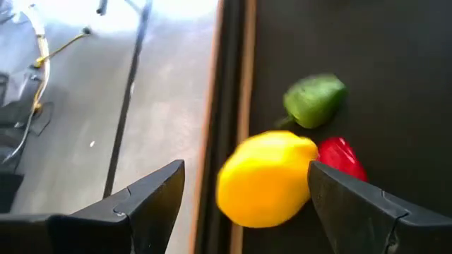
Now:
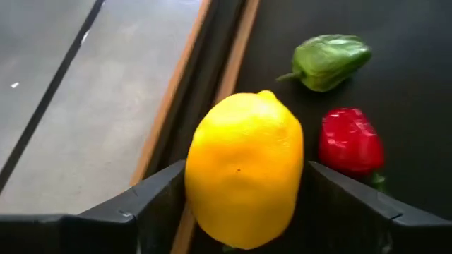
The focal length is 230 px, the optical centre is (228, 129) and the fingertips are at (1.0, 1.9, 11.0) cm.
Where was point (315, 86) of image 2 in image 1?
[305, 125]
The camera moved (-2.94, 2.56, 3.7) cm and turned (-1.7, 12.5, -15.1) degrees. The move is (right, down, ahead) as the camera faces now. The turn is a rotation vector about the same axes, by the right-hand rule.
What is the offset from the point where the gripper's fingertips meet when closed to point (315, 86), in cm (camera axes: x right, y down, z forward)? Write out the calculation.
In image 1: (305, 125)
Lens distortion: small
Without the rotation = (305, 125) rotated by (1.7, -12.5, 15.1) degrees = (252, 131)
Disparity in x = 252 - 315 = -63 px
Pixels from centre = 252 - 228 = 24 px
Depth = (focal length * move right - pixels from centre * move ahead) / disparity = (230 * (-2.94) - 24 * 3.7) / (-63) = (-676.2 - 88.8) / (-63) = -765 / (-63) = 12.1 cm
Right of the camera = (x - centre x) * depth / focal length = (315 - 228) * 12.1 / 230 = 4.6 cm
Down from the camera = (y - centre y) * depth / focal length = (86 - 129) * 12.1 / 230 = -2.3 cm
From the fingertips = (right, down, depth) - fingertips = (4.6, -2.3, 12.1) - (1.0, 1.9, 11.0) = (3.6, -4.2, 1.1) cm
Between the fingers? no
